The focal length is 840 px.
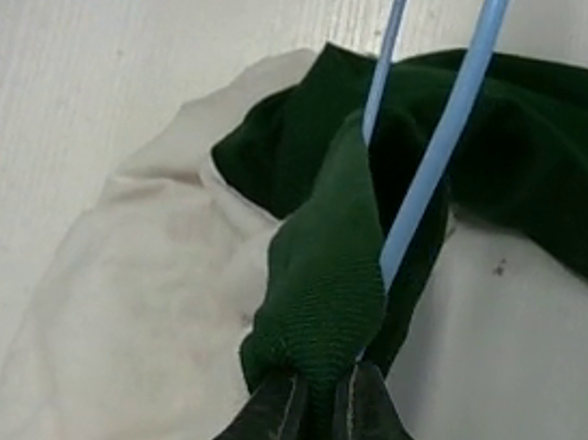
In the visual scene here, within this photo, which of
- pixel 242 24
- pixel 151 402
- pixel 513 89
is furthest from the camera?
pixel 242 24

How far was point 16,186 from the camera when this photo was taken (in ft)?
1.493

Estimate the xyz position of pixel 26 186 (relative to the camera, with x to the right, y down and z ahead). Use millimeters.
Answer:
(-140, -17, 454)

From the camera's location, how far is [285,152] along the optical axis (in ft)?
1.173

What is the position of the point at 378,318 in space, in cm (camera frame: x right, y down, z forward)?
(1.4, 1.6, 14.0)

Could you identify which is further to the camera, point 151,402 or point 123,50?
point 123,50

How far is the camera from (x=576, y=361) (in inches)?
16.18

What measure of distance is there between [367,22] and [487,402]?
0.676 feet

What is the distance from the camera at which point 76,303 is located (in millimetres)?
437

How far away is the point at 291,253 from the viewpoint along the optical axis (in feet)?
0.512

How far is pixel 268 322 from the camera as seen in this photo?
145 mm

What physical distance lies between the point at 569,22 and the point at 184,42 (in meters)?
0.203

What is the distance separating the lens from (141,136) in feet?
1.484

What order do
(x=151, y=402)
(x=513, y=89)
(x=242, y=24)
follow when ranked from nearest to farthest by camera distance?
(x=513, y=89) → (x=151, y=402) → (x=242, y=24)

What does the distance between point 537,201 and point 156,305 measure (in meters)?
0.189

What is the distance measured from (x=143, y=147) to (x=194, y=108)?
0.040 m

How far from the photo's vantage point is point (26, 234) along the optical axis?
0.450m

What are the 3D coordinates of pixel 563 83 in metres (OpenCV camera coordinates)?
(0.134, -0.068, 0.418)

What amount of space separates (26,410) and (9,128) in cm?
14.9

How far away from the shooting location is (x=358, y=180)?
0.532 ft

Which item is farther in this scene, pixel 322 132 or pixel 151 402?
pixel 151 402

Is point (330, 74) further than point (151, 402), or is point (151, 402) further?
point (151, 402)

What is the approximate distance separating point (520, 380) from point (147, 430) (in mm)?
188
